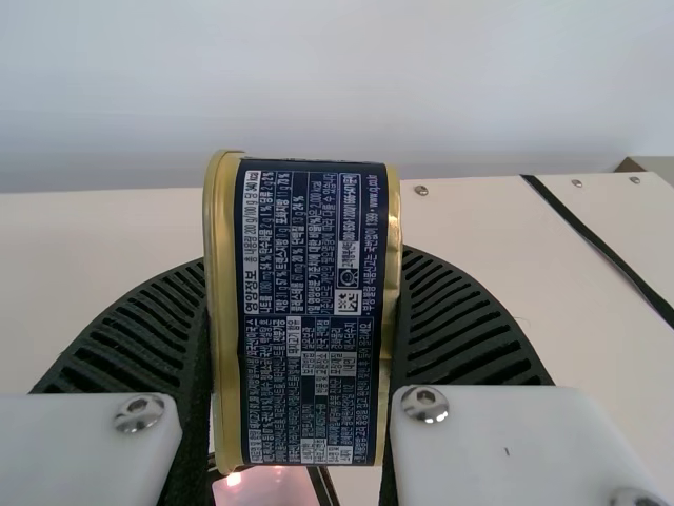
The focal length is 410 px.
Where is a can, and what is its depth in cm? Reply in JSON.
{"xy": [305, 316], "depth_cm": 10.2}
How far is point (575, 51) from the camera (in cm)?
45.4
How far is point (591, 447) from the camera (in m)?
0.059
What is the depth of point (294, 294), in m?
0.101
